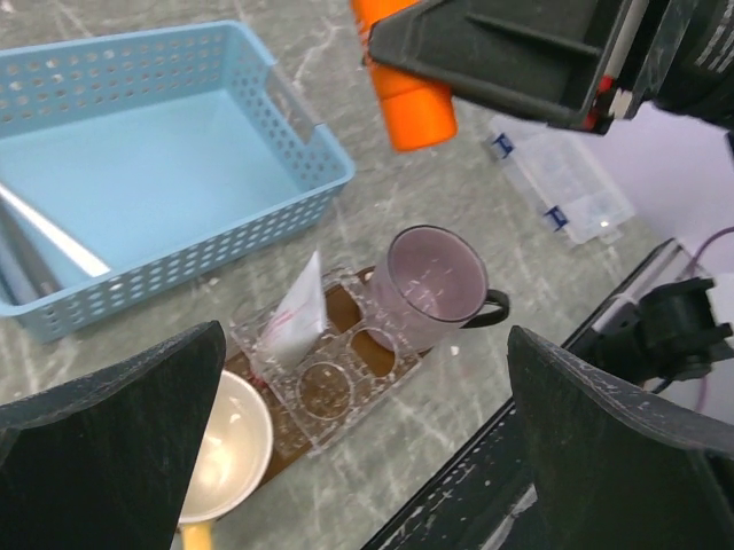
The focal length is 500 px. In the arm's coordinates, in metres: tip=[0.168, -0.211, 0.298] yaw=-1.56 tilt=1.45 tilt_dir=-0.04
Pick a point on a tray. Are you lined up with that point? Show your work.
Tray: pixel (147, 131)
Spot straight below the gripper: (261, 446)
Gap right in the image ≈ -0.133 m
Gap up in the image ≈ 0.313 m
Image right, in the arm's axes = (cos(yaw), sin(yaw)) = (cos(-1.56), sin(-1.56)) = (0.011, -1.000)
Image up, in the arm's axes = (-sin(yaw), cos(yaw)) = (1.000, 0.011)
Move = gap right * image right + gap up * image up = -0.133 * (0.011, -1.000) + 0.313 * (1.000, 0.011) = (0.312, 0.136) m
New position = tip + move = (0.168, -0.211) + (0.312, 0.136) = (0.480, -0.075) m
Length of the move = sqrt(0.312^2 + 0.136^2) = 0.340 m
Lined up (within 0.02 m)? 0.340 >= 0.02, so no
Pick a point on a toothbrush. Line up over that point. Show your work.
Toothbrush: pixel (79, 254)
Spot straight below the gripper: (261, 446)
Gap right in the image ≈ -0.146 m
Gap up in the image ≈ 0.159 m
Image right, in the arm's axes = (cos(yaw), sin(yaw)) = (cos(-1.56), sin(-1.56)) = (0.011, -1.000)
Image up, in the arm's axes = (-sin(yaw), cos(yaw)) = (1.000, 0.011)
Move = gap right * image right + gap up * image up = -0.146 * (0.011, -1.000) + 0.159 * (1.000, 0.011) = (0.157, 0.148) m
New position = tip + move = (0.168, -0.211) + (0.157, 0.148) = (0.325, -0.063) m
Length of the move = sqrt(0.157^2 + 0.148^2) = 0.216 m
Already lined up (within 0.02 m)? 0.216 >= 0.02, so no
